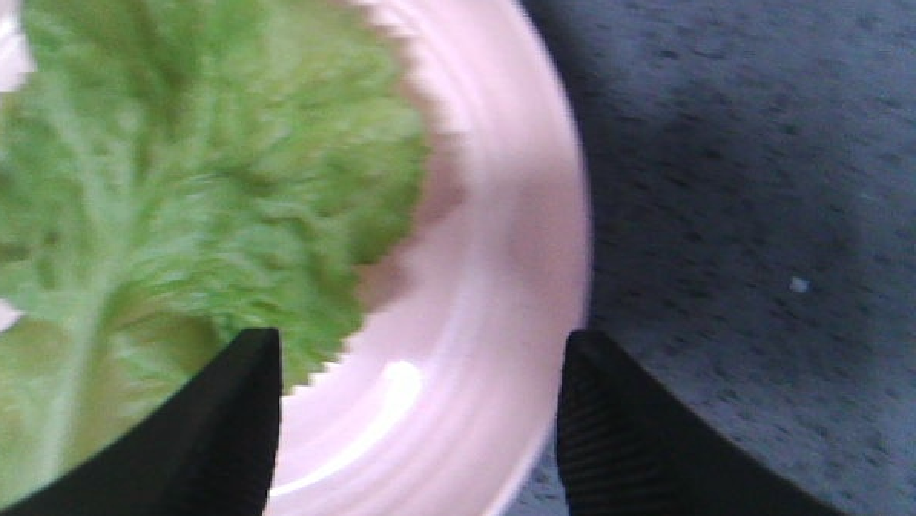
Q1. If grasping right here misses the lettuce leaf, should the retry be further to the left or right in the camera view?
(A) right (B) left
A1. B

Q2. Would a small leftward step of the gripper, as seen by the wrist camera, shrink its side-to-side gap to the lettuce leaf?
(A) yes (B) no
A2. A

